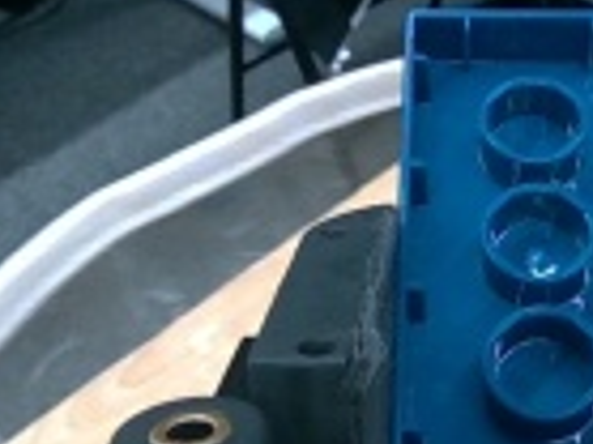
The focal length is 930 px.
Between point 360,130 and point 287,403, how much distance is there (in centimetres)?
15.1

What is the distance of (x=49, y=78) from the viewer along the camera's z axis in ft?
6.56

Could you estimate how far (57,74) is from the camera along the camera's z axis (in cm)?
201.0

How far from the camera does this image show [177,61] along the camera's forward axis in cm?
194.1

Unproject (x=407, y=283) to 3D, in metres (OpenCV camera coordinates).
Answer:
(0.013, 0.007, 0.111)

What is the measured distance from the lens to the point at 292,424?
0.259 ft

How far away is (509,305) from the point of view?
0.358 feet

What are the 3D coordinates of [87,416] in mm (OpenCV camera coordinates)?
(-91, 87, 431)

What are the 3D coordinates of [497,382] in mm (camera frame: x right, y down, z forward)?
(22, 17, 97)

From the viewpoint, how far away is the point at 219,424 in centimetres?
7.6

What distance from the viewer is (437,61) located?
13.8 centimetres

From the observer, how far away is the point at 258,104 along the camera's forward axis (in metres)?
1.72

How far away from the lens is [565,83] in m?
0.13

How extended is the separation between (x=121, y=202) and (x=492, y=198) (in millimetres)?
103
